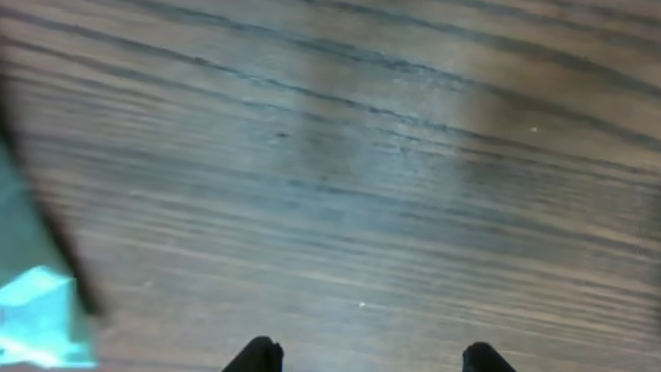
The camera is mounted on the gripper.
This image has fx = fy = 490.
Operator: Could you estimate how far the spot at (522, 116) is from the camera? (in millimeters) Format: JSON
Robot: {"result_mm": 87}
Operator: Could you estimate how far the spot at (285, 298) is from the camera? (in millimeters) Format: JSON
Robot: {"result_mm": 140}
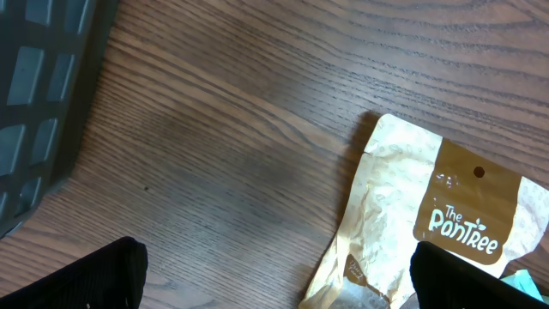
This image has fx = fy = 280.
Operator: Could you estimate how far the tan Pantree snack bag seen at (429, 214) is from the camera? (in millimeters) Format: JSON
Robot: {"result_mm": 172}
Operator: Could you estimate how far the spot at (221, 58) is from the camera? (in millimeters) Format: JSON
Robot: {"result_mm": 191}
